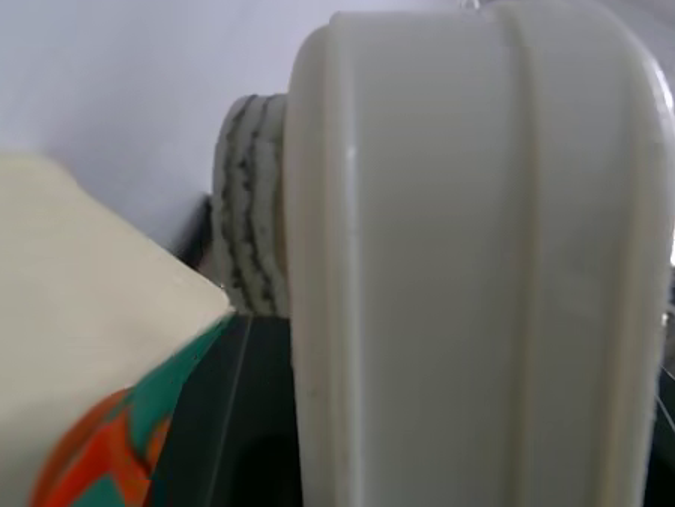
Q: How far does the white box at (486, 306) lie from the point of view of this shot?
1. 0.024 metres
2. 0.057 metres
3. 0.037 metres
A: 2. 0.057 metres
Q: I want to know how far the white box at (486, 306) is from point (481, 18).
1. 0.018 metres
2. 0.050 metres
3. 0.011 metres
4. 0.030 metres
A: 4. 0.030 metres
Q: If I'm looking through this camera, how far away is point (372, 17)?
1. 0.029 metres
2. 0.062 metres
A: 2. 0.062 metres
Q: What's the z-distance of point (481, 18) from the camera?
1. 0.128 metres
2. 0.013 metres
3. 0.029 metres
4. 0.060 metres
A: 4. 0.060 metres
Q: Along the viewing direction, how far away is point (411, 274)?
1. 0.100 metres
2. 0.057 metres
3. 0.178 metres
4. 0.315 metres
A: 2. 0.057 metres
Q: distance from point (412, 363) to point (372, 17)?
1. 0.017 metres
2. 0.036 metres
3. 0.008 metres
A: 2. 0.036 metres
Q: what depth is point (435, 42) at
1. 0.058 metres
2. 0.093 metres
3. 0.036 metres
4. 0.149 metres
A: 1. 0.058 metres
